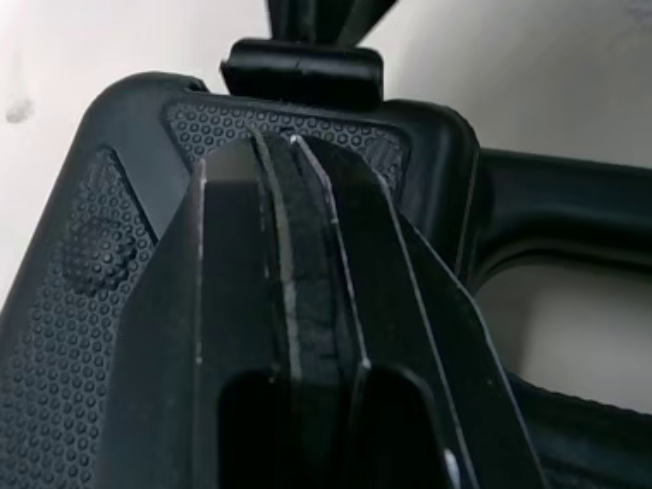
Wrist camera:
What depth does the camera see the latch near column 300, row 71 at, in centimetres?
about 10.8 centimetres
